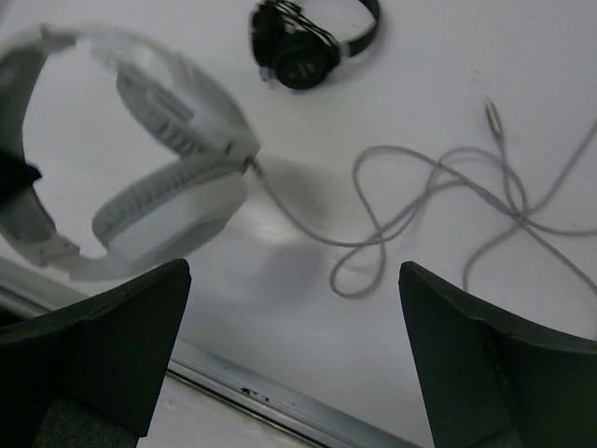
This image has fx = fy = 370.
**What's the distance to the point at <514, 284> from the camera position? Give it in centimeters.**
It's 36.9 centimeters away.

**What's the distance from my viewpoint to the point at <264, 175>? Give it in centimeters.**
Approximately 46.0 centimeters.

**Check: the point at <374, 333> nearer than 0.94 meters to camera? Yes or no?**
yes

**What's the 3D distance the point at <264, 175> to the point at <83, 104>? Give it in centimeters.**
Looks like 33.1 centimeters.

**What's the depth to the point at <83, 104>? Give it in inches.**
The point at <83, 104> sits about 22.0 inches away.

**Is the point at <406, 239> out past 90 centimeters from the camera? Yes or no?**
no

